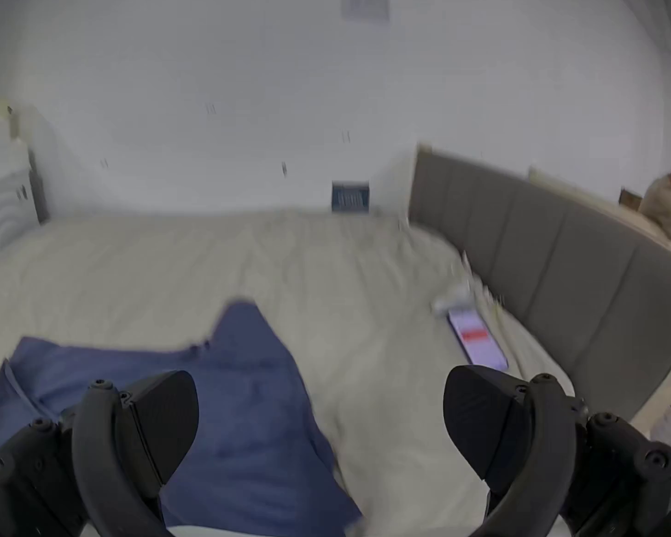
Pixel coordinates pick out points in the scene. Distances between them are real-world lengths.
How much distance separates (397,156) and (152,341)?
3.847 ft

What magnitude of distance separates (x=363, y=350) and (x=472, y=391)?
1.281 feet

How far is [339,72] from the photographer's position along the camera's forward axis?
35.83 inches

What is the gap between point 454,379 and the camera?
0.10m

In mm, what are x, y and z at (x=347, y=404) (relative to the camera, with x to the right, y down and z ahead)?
(20, 207, 367)

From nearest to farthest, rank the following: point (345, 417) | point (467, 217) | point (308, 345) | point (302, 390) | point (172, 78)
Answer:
point (345, 417), point (302, 390), point (308, 345), point (467, 217), point (172, 78)

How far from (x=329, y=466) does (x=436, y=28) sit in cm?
154.6

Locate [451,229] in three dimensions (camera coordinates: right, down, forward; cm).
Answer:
(37.6, -12.1, 79.2)

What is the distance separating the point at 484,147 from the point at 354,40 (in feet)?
2.77

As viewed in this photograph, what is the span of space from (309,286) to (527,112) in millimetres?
1542

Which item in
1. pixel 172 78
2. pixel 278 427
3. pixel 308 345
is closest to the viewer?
pixel 278 427

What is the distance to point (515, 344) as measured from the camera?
432mm

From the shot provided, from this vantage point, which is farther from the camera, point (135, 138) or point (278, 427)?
point (135, 138)

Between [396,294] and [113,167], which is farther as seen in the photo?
[113,167]

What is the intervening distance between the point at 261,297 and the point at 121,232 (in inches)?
29.59

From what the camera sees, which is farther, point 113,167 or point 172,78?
point 113,167

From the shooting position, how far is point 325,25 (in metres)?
0.79

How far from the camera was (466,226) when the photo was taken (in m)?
0.70

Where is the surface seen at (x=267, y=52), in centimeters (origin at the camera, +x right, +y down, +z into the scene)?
(-28.1, -90.2, 82.3)

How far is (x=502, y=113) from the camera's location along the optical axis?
105.3 centimetres

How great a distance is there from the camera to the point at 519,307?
0.49 metres

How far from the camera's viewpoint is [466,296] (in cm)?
55.7

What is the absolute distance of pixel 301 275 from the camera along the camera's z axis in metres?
0.66
